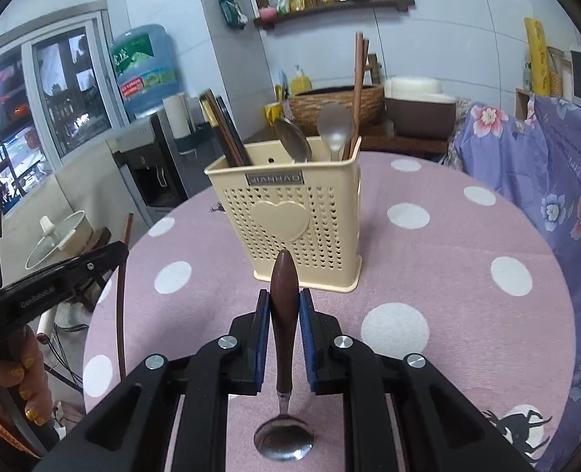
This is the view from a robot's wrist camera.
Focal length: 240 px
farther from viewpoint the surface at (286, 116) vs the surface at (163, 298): the surface at (286, 116)
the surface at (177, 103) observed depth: 69.0 cm
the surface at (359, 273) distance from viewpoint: 27.7 cm
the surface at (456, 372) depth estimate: 15.5 cm
